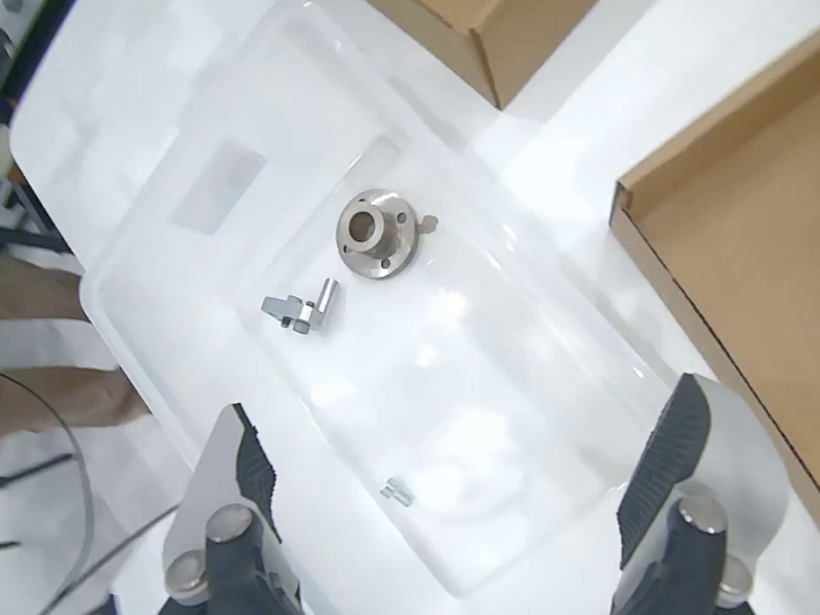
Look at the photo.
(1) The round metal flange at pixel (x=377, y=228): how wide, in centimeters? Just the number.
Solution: 5.4
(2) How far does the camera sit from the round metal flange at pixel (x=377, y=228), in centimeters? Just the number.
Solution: 26.0
